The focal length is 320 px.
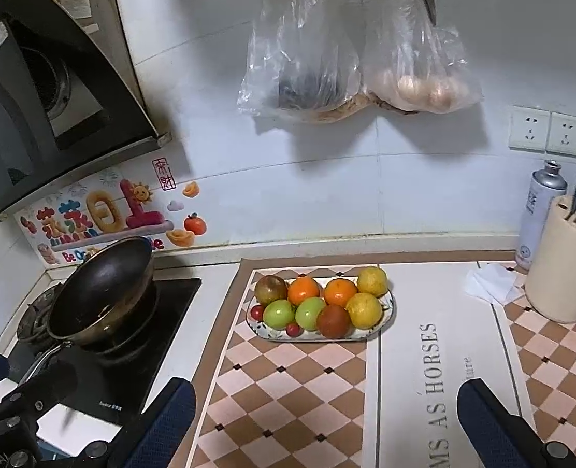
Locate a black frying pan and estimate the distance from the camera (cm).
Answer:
(103, 292), 70.8 cm

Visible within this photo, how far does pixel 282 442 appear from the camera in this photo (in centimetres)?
39.4

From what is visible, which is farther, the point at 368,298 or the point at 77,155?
the point at 77,155

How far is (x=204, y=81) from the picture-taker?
56.0cm

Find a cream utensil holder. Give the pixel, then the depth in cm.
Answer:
(568,268), 38.2 cm

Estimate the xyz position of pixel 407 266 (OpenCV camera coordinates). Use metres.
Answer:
(0.255, 0.064, 0.649)

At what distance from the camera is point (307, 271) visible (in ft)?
2.320

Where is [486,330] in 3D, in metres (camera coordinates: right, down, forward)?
(0.348, 0.160, 0.467)

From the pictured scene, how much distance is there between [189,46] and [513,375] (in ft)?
2.660

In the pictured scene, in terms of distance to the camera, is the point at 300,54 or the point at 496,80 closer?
the point at 300,54

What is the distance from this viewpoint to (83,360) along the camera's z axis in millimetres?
619

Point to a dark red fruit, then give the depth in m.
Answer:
[333,321], 0.489 m

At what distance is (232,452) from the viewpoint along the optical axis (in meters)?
0.395

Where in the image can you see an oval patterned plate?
(386, 318)

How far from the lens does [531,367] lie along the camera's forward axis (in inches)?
14.88

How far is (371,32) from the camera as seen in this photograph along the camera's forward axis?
1.358ft

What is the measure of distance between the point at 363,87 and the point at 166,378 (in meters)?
0.627

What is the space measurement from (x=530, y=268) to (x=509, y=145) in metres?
0.250

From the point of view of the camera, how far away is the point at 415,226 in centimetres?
66.0

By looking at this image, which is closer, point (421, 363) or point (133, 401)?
point (421, 363)

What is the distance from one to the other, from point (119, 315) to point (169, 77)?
1.538 ft
